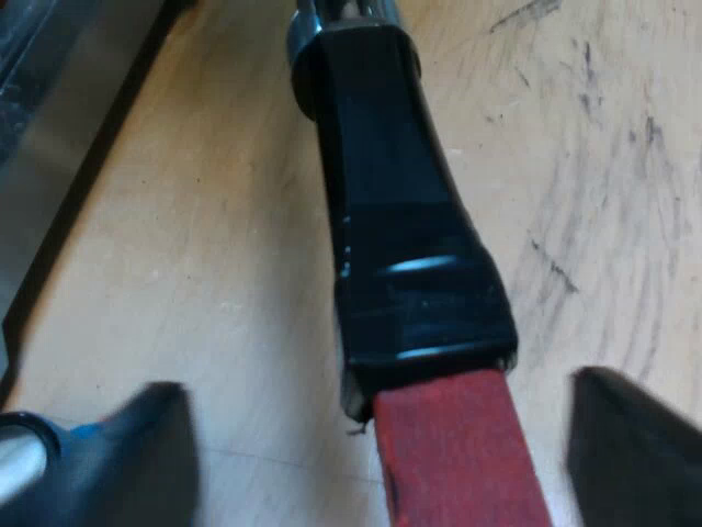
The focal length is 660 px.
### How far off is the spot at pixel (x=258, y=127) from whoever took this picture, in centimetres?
26.9 centimetres

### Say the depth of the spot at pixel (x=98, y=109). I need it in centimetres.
23.8 centimetres

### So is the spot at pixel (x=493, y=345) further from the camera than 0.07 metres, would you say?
yes

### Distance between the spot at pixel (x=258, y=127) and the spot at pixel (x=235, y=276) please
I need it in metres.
0.067 metres

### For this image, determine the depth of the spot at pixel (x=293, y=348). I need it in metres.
0.226 metres

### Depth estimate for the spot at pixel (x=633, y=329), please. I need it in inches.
9.0 inches

